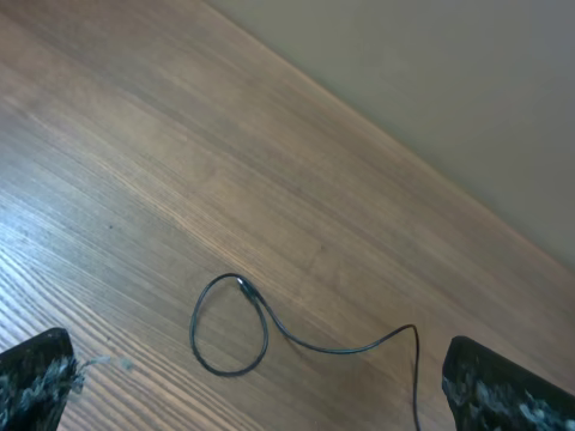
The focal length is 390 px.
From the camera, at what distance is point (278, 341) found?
0.410m

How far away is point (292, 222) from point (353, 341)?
0.161m

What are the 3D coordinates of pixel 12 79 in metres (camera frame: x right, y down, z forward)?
(-0.313, -0.155, 0.421)

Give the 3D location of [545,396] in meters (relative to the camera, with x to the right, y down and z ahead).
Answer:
(0.044, 0.031, 0.068)

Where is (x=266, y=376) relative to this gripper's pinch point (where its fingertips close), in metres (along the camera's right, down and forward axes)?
(-0.015, 0.127, 0.292)

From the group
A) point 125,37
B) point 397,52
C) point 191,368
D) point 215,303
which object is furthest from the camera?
point 397,52

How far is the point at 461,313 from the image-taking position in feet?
1.805

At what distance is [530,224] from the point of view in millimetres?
710

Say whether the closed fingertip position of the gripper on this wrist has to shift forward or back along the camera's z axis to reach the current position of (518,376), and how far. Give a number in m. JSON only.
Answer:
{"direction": "back", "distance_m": 0.020}

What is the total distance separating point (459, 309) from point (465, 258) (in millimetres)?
95

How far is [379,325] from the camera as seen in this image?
1.571 feet

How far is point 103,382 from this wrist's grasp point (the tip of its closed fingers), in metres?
0.294

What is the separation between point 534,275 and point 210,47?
2.129 ft

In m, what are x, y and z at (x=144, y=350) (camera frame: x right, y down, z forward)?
(-0.132, 0.124, 0.348)

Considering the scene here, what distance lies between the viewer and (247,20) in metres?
0.656

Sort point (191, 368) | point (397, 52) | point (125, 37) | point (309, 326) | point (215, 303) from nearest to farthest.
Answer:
point (191, 368), point (215, 303), point (309, 326), point (125, 37), point (397, 52)

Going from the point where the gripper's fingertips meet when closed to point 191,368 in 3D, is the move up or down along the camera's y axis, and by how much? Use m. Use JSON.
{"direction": "down", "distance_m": 0.110}

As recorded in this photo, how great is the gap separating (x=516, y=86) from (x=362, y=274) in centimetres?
35.3

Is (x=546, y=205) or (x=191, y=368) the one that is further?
(x=546, y=205)

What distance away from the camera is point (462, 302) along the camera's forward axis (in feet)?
1.844

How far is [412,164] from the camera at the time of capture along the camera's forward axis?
674 mm

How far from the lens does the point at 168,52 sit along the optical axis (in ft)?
1.814

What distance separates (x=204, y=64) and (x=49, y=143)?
0.261m

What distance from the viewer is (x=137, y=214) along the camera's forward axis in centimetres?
40.9

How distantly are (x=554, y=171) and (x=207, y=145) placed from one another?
539mm

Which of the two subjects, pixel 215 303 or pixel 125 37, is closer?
pixel 215 303

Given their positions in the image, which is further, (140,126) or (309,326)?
(140,126)
